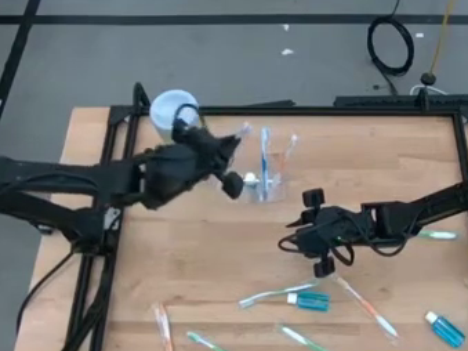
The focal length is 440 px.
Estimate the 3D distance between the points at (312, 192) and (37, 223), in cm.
53.1
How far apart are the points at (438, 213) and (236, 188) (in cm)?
34.9
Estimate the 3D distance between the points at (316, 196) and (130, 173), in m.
0.359
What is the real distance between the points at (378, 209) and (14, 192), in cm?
65.8
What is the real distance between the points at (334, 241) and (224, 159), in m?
0.264
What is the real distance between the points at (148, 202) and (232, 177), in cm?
15.4
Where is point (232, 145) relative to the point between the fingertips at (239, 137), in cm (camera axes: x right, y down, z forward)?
-1.0, 1.8, -2.6
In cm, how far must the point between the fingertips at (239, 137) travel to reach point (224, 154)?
7.6
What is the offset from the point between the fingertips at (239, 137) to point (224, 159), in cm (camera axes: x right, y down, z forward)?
-2.2, 4.6, -6.0
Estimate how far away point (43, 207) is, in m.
0.828
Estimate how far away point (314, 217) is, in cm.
90.4
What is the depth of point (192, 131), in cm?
75.2
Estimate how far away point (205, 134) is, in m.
0.760
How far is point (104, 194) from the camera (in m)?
0.716
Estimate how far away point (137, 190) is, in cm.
71.9
